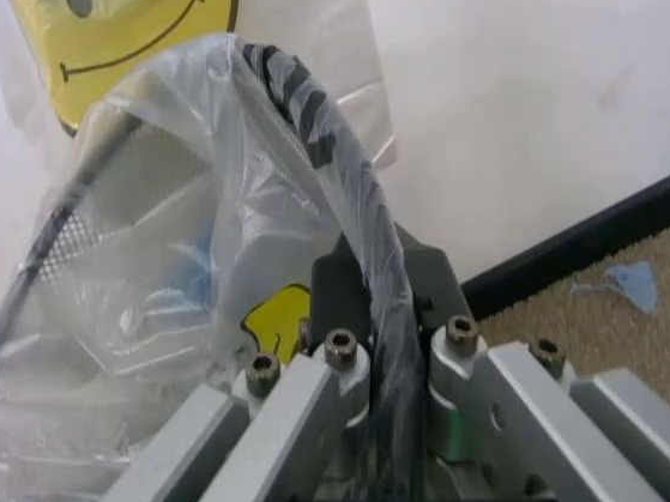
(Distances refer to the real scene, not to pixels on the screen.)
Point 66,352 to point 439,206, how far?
Somewhere around 32.9 centimeters.

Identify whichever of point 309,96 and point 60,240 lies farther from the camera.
Point 60,240 lies farther out.

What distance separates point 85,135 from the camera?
The camera is 17.2 centimeters from point 85,135.

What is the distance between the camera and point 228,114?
The camera is 14.5 centimeters from point 228,114.

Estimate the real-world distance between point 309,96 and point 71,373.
Roughly 17.5 centimeters.

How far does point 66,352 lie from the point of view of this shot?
19.9 centimeters.

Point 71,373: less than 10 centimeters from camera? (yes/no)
no

